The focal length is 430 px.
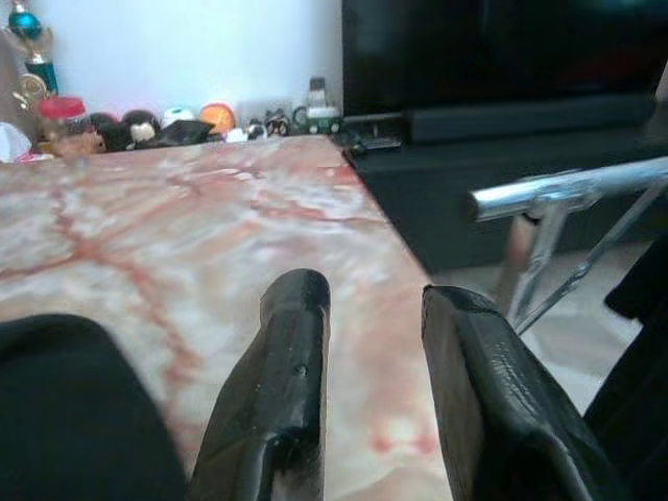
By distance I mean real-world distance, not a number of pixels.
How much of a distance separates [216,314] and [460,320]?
0.261 meters

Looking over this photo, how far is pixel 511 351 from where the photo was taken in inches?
2.61

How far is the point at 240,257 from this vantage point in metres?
0.375

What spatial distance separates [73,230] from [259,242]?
20.2cm

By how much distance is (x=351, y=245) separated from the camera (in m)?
0.389

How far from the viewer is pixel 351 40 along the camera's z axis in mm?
1074

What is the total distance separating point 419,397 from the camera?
0.243 metres

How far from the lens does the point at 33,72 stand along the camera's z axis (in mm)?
1050

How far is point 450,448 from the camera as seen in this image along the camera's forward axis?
0.246 ft

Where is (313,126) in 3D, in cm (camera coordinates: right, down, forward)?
(-7.2, -37.1, 126.0)

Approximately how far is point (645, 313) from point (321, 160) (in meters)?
0.553

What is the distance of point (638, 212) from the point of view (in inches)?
11.81

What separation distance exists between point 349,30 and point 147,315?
3.200ft

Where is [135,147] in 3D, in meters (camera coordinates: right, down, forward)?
(-0.498, -0.257, 1.040)

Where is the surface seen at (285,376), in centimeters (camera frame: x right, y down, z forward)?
(-0.8, 1.8, 6.2)

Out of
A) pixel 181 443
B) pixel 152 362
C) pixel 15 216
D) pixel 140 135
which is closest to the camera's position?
pixel 181 443

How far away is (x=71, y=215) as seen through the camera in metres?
0.464

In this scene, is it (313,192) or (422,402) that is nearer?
(422,402)

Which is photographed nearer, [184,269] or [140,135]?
[184,269]

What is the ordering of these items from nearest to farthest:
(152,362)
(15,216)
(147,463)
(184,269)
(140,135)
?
(147,463) → (152,362) → (184,269) → (15,216) → (140,135)

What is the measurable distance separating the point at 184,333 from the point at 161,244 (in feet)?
0.456

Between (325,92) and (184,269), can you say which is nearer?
(184,269)

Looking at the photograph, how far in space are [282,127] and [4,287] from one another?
928mm
